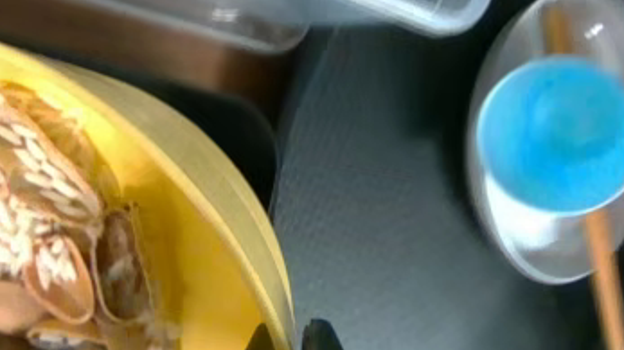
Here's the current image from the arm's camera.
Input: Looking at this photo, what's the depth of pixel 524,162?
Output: 0.288m
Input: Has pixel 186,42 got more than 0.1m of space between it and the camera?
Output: Yes
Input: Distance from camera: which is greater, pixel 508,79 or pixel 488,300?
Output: Pixel 488,300
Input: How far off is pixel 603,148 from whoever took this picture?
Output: 0.272m
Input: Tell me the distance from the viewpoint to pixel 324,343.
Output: 0.084m
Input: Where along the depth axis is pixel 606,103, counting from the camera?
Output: 0.267m
